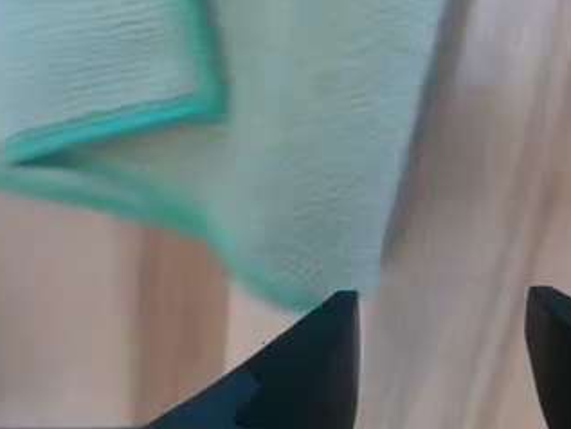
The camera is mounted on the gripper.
[INFO] additional distance pixel (141, 392) beyond pixel (87, 27) (m): 0.053
[INFO] pixel (145, 110) distance from viewpoint (m): 0.158
[INFO] pixel (397, 374) depth (from camera) (m): 0.160
[INFO] pixel (94, 173) distance from lens (m): 0.179
[INFO] Euclidean distance pixel (145, 110) to pixel (195, 265) (m): 0.049
[INFO] pixel (22, 89) depth estimate (m): 0.166
